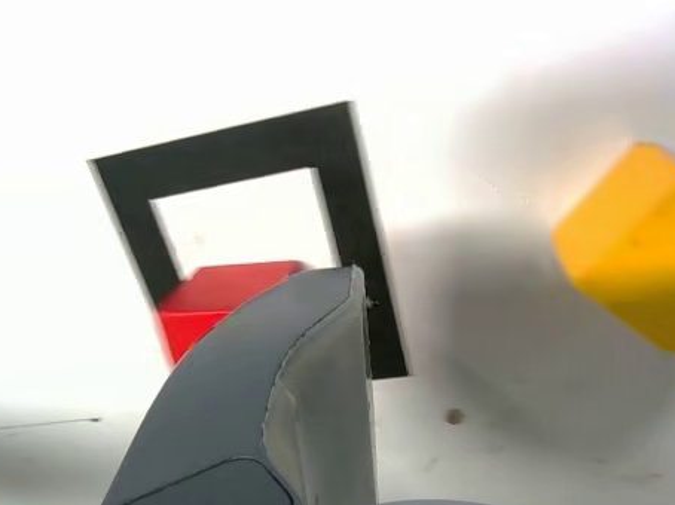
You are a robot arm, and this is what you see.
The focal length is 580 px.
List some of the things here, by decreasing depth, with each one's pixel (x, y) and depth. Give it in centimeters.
red cube: [202, 300], 19.3 cm
black square frame: [323, 140], 19.2 cm

